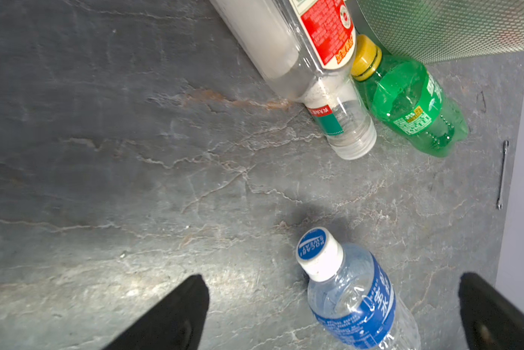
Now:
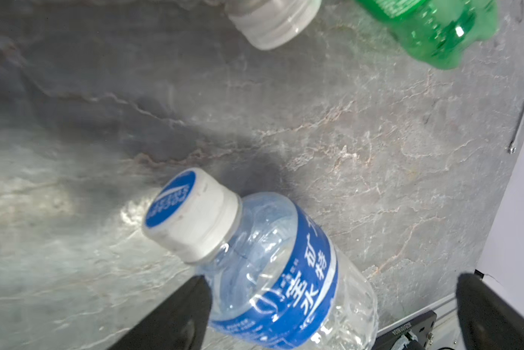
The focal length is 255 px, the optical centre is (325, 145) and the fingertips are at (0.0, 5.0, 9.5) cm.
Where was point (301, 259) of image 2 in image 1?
[378, 280]
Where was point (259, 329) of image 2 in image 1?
[361, 323]
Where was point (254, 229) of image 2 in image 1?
[351, 263]
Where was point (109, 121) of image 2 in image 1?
[272, 204]
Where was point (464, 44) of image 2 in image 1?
[451, 143]
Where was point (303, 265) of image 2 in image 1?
[380, 284]
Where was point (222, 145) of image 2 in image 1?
[317, 214]
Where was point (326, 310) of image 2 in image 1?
[393, 317]
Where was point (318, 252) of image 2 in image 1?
[384, 278]
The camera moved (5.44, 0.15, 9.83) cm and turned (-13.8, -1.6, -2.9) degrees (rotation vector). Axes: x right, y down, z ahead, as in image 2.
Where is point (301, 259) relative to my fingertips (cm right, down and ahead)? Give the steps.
In image 1: (378, 280)
Lens distortion: small
With the camera's turn undone = (378, 280) rotated by (13.8, 1.6, 2.9) degrees = (376, 212)
Disparity in x = 376 − 301 = 75 px
Pixels from centre = 376 − 325 = 51 px
Depth = (focal length × move right − pixels from centre × move ahead) ÷ disparity = (255 × 5.44 − 51 × 9.83) ÷ 75 = (1387.2 − 501.33) ÷ 75 = 885.87 ÷ 75 = 11.8 cm
Right of the camera ≈ -1.1 cm
Down from the camera ≈ 5.0 cm
From the fingertips = (right, down, depth) − fingertips = (-1.1, 5.0, 11.8) − (0.0, 5.0, 9.5) = (-1.1, 0.0, 2.3) cm
Would the fingertips close on that exact spot? no
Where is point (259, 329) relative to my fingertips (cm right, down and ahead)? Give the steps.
In image 1: (361, 323)
Lens distortion: small
With the camera's turn undone = (361, 323) rotated by (13.8, 1.6, 2.9) degrees = (357, 245)
Disparity in x = 357 − 259 = 98 px
Pixels from centre = 357 − 325 = 32 px
Depth = (focal length × move right − pixels from centre × move ahead) ÷ disparity = (255 × 5.44 − 32 × 9.83) ÷ 98 = (1387.2 − 314.56) ÷ 98 = 1072.64 ÷ 98 = 10.9 cm
Right of the camera ≈ -2.9 cm
Down from the camera ≈ 7.3 cm
From the fingertips = (right, down, depth) − fingertips = (-2.9, 7.3, 10.9) − (0.0, 5.0, 9.5) = (-2.9, 2.3, 1.4) cm
Would the fingertips close on that exact spot? no
